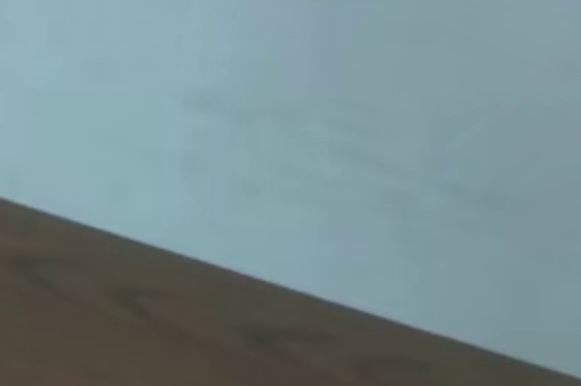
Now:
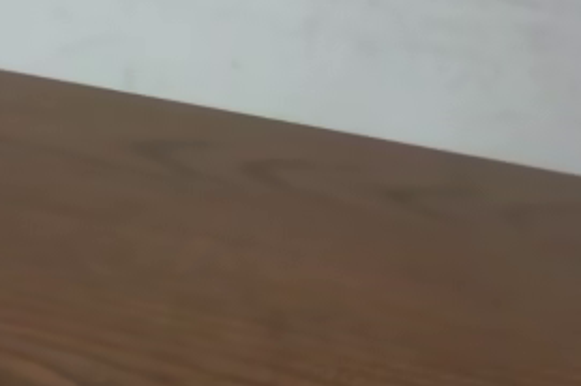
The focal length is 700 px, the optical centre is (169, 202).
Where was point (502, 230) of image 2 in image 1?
[346, 380]
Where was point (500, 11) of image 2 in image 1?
[361, 174]
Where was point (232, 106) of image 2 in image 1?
[109, 227]
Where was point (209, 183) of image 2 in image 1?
[74, 306]
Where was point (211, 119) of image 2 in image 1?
[86, 238]
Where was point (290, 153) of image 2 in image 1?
[158, 282]
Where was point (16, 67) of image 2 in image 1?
out of view
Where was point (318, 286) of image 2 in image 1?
out of view
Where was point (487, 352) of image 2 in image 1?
out of view
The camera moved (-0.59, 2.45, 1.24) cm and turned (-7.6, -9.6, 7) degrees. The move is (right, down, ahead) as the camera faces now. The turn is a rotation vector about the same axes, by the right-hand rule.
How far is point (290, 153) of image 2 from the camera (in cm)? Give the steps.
Same point in image 1: (158, 282)
Lens distortion: small
With the camera's turn undone = (158, 282) rotated by (7.6, 9.6, -7) degrees = (280, 183)
Disparity in y = 183 - 153 = 30 px
Pixels from centre = 183 - 202 = -19 px
Depth = (focal length × move down - pixels from centre × move ahead) / disparity = (700 × 2.45 - (-19) × 1.24) / 30 = (1715 - (-23.56)) / 30 = 1738.56 / 30 = 58.0 cm
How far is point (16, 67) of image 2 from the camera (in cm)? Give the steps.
Same point in image 1: out of view, so can't triangulate
Depth by eye ≈ 61.7 cm
